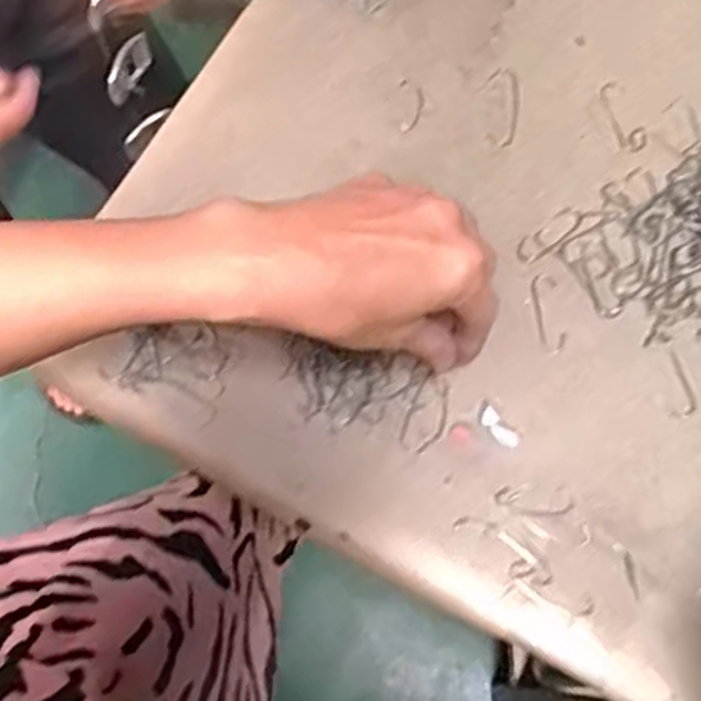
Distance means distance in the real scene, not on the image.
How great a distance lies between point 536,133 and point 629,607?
25.0cm

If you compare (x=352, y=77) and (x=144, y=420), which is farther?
(x=352, y=77)

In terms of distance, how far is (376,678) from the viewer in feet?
3.731

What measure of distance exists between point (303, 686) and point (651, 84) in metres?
0.917

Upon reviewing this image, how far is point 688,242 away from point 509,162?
0.338 ft

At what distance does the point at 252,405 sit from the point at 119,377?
0.068m

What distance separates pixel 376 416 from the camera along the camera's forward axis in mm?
438

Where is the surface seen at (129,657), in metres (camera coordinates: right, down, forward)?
(-0.117, 0.162, 0.477)

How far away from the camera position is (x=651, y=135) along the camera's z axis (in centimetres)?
48.3

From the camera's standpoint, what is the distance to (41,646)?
438 mm

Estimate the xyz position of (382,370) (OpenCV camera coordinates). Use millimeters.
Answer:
(16, 10, 444)

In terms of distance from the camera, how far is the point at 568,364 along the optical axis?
17.58 inches

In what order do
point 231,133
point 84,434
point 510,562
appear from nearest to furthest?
point 510,562
point 231,133
point 84,434

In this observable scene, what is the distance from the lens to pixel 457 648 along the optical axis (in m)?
1.132

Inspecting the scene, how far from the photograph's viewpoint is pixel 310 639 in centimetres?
116.5

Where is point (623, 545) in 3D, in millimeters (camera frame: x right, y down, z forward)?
(128, 91, 421)

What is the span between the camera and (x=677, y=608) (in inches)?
16.25

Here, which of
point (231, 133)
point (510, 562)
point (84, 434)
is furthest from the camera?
point (84, 434)

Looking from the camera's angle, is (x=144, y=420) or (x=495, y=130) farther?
(x=495, y=130)

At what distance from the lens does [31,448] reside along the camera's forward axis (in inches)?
47.70

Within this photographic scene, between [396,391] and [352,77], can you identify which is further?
[352,77]

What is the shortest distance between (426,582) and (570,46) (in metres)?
0.310

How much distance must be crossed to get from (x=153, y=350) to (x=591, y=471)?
0.224 meters
